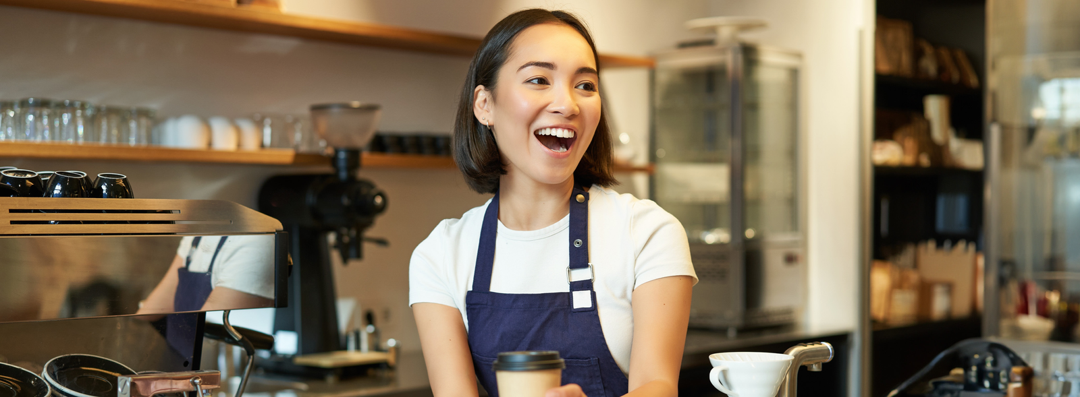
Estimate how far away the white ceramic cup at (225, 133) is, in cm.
244.7
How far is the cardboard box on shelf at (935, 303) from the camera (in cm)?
403.5
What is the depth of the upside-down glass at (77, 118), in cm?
215.2
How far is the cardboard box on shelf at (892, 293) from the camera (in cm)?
395.3
